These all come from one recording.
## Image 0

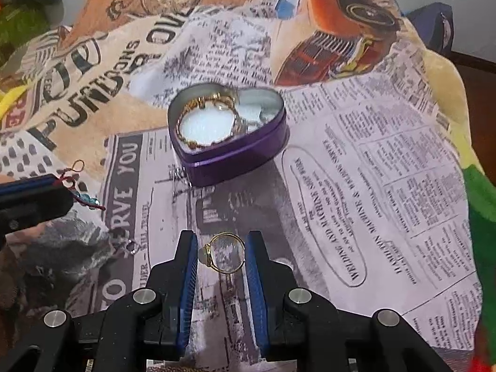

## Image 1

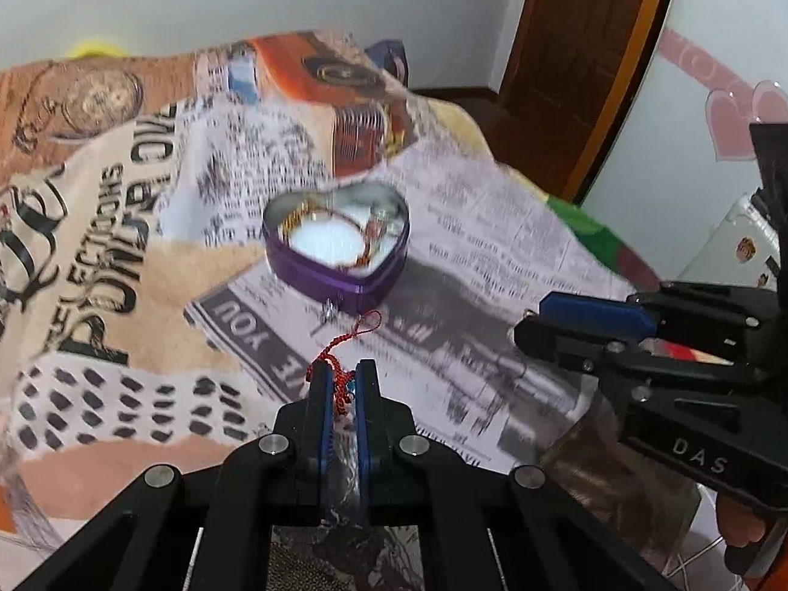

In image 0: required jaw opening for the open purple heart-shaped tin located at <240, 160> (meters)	0.092
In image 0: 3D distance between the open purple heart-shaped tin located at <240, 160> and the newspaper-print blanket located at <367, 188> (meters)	0.097
